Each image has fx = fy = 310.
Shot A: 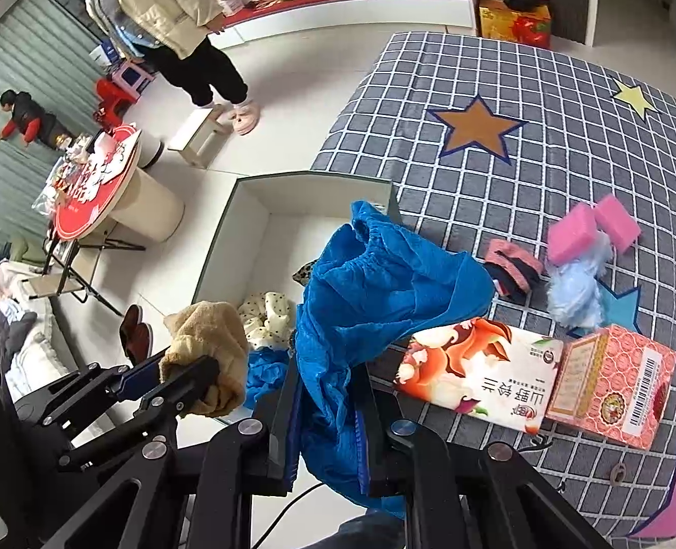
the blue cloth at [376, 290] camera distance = 4.1 inches
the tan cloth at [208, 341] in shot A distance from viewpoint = 6.8 inches
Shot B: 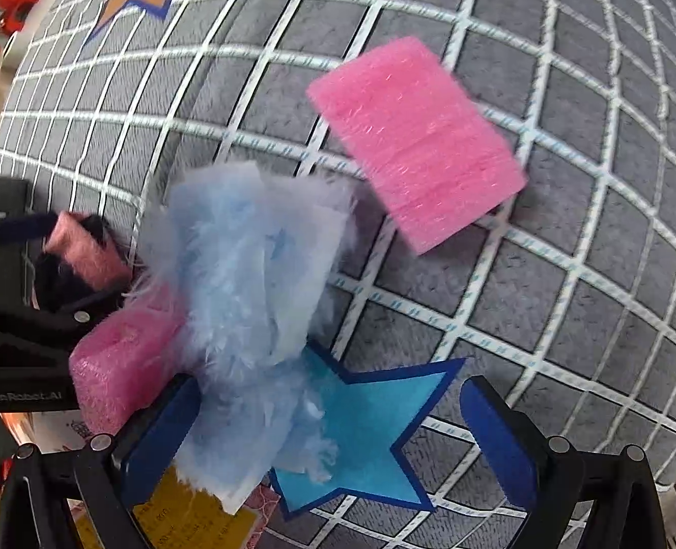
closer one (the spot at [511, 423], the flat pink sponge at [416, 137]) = the spot at [511, 423]
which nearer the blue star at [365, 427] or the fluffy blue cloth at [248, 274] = the fluffy blue cloth
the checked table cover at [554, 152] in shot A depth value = 14.0 inches
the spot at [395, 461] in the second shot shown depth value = 5.9 inches
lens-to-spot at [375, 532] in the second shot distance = 6.3 inches
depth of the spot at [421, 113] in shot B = 4.2 inches
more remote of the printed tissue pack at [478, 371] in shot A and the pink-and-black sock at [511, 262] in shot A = the pink-and-black sock
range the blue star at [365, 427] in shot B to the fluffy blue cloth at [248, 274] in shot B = 4.0 inches
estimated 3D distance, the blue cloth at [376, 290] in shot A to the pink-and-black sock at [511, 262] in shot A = 10.3 inches
